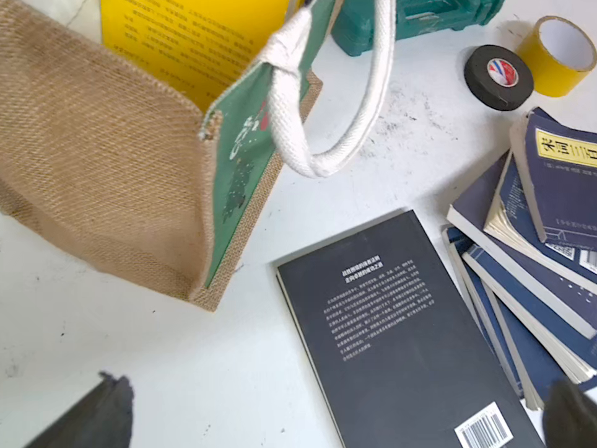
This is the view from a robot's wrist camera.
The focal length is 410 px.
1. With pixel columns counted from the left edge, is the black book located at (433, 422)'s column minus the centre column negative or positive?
positive
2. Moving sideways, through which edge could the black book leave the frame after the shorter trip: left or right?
right
